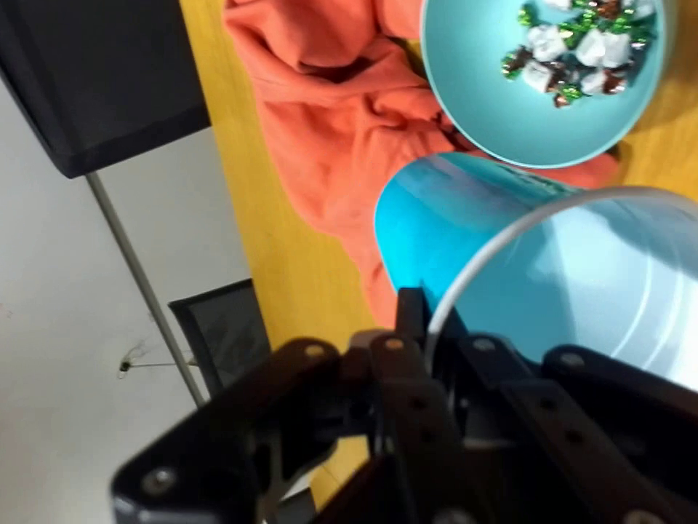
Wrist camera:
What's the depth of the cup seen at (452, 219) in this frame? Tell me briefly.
Depth: 16.5 cm.
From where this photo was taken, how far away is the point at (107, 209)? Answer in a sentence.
It's roughly 174.2 cm from the lens.
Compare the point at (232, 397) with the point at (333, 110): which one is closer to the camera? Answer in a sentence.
The point at (232, 397) is closer.
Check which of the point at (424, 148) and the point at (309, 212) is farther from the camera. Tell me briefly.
The point at (309, 212), by depth.
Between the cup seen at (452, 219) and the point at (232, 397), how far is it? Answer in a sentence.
They're about 9.0 cm apart.
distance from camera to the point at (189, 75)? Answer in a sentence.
The depth is 98.7 cm.
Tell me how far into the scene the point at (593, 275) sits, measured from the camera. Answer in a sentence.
The depth is 20.7 cm.
